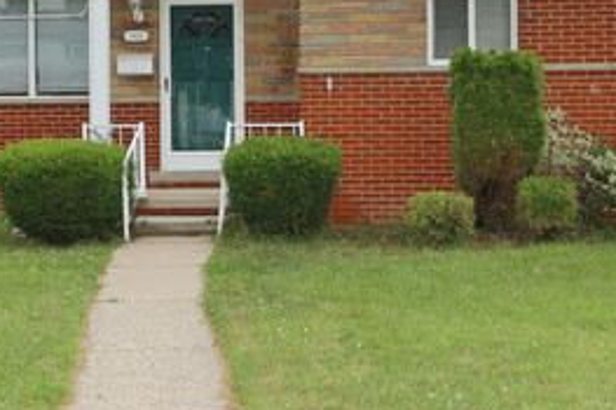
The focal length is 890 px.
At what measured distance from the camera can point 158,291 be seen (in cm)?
721

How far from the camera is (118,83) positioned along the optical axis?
11.3 meters

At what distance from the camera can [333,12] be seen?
9.80 meters

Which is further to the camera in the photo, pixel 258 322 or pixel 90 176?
pixel 90 176

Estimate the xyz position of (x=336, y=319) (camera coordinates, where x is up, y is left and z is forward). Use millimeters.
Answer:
(-755, -186, 6090)

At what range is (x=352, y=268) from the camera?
7.80 m

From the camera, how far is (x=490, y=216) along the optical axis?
9.34m

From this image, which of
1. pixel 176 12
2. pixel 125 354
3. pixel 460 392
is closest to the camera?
pixel 460 392

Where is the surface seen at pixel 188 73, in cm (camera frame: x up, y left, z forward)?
(170, 155, 1137)

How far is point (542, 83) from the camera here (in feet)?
29.6

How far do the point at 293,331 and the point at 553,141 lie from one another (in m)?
4.79

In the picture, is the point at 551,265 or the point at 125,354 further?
the point at 551,265

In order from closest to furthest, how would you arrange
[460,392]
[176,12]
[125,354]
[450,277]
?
[460,392] < [125,354] < [450,277] < [176,12]

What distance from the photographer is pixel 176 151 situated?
11482mm

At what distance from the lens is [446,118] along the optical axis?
9.92 metres

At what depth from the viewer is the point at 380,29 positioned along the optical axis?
980 centimetres

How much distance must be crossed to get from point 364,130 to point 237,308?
12.9 feet

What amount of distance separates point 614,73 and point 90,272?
6.03 metres

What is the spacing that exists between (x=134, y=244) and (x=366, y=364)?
4.77 metres

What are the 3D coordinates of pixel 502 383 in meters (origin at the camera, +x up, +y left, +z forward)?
(-0.90, -0.99, 4.68)

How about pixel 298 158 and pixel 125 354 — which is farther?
pixel 298 158

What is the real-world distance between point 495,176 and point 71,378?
5.19 meters

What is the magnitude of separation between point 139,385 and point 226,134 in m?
6.00
